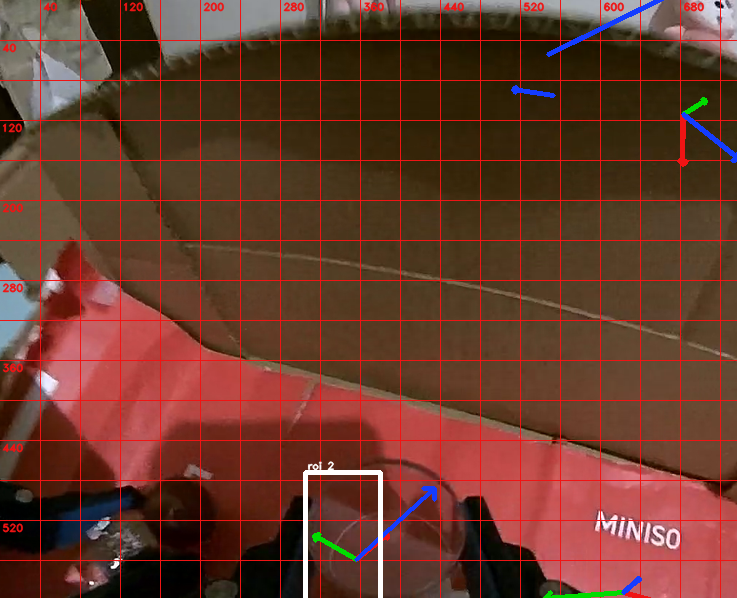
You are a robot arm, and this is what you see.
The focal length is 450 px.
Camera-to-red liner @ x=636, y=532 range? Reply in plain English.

From the viewpoint of this photo, the red liner @ x=636, y=532 is 118 mm away.

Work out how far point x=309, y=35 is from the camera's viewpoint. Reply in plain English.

The range from the camera to point x=309, y=35 is 79 mm.

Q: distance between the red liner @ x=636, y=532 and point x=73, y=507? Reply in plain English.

distance from the red liner @ x=636, y=532 to point x=73, y=507 is roughly 195 mm

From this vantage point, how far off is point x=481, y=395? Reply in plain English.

Looking through the camera, point x=481, y=395 is about 147 mm away.

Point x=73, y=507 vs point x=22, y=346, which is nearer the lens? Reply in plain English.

In the comparison between point x=73, y=507 and point x=22, y=346, the closer to the camera is point x=73, y=507.

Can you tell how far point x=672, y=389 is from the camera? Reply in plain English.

The distance from the camera to point x=672, y=389 is 102 mm.

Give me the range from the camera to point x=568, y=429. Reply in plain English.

The distance between the lens and point x=568, y=429 is 137 mm.

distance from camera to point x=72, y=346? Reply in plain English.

Relative to the camera, point x=72, y=346 sits at a depth of 175 mm.

